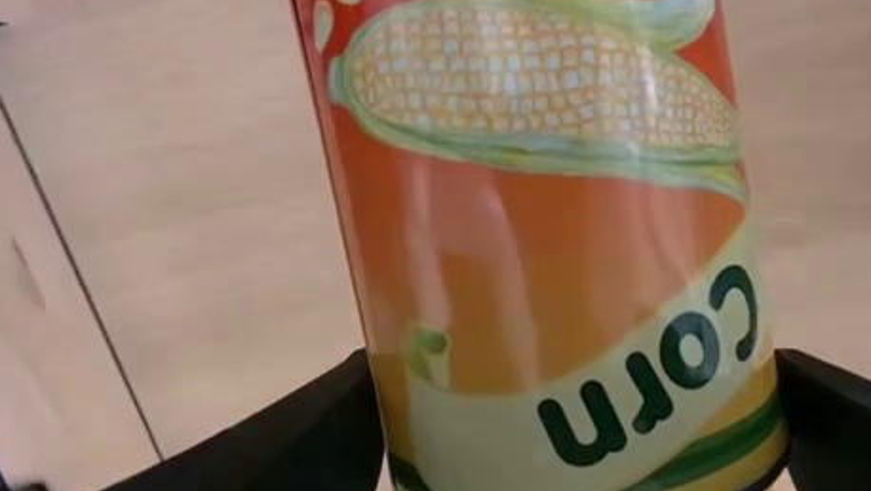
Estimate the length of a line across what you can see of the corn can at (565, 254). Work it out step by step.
True size: about 5.5 cm
Opposite edges: (354, 287), (747, 227)
Size in pixels = sqrt((747 - 354)^2 + (287 - 227)^2) = 398 px
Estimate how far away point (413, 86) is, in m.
0.075
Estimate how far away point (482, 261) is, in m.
0.075
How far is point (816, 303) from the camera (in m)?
0.205
